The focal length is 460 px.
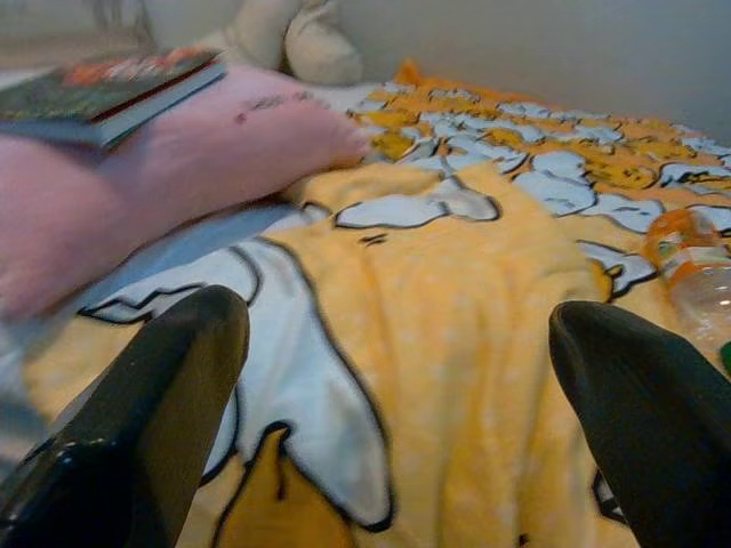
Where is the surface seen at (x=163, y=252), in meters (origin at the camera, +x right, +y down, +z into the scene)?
(-0.170, -0.015, 0.391)

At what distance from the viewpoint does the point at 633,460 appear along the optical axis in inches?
3.01

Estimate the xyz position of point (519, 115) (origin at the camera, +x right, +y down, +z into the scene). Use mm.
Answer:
(351, -357, 1071)

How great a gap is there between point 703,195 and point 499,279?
0.516 metres

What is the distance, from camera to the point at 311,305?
33.2 cm

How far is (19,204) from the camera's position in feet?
1.023

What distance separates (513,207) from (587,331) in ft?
1.202

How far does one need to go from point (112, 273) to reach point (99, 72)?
0.666 ft

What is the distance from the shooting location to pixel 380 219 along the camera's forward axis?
432 millimetres

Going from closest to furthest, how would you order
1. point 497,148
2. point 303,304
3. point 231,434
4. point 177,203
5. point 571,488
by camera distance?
point 571,488
point 231,434
point 303,304
point 177,203
point 497,148

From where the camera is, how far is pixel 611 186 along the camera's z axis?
0.658 m

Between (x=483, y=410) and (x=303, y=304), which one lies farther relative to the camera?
(x=303, y=304)

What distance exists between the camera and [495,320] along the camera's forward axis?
29.8cm

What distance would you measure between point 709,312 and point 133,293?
1.506 feet

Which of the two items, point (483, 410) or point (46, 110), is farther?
point (46, 110)

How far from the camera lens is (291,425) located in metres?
0.280

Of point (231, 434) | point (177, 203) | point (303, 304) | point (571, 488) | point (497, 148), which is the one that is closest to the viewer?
point (571, 488)

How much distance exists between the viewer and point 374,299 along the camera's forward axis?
33.3 centimetres

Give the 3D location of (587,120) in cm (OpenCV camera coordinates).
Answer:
(53.3, -36.2, 111.9)

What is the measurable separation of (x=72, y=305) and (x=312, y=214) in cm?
22.2

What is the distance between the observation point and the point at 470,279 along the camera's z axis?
1.083 feet

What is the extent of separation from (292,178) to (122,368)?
444 millimetres
